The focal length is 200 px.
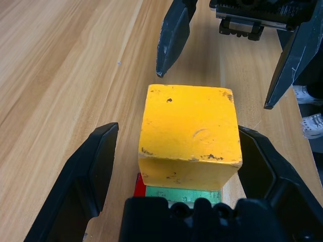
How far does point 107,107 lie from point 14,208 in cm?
13.3

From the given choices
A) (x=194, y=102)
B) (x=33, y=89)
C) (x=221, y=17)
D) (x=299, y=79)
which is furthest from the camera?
(x=299, y=79)

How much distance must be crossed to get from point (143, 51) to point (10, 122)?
0.19 m

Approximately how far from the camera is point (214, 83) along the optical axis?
257mm

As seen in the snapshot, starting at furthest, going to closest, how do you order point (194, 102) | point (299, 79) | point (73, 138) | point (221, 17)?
1. point (299, 79)
2. point (73, 138)
3. point (221, 17)
4. point (194, 102)

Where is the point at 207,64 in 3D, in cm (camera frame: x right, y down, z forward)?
(6.7, -8.1, 27.6)

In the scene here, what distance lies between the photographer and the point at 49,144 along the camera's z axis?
0.702 ft

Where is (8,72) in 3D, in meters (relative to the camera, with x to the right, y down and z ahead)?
(-0.213, -0.071, 0.275)

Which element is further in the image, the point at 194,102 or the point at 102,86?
the point at 102,86

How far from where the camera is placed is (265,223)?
0.05 metres

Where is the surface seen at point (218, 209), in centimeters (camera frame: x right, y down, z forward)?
(1.8, 2.7, 6.1)

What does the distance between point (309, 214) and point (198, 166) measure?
39 millimetres

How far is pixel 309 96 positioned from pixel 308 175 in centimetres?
105.3

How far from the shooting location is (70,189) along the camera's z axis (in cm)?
7.4

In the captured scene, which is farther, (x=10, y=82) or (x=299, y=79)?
(x=299, y=79)

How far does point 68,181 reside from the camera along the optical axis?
0.07 m

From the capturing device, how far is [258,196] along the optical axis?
86 mm

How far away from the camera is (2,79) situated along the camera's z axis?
26.7 centimetres

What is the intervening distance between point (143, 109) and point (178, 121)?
0.504 ft

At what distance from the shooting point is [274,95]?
0.12 metres

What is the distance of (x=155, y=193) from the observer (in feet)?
0.35

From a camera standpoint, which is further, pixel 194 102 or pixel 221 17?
pixel 221 17

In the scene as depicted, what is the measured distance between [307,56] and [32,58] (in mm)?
333
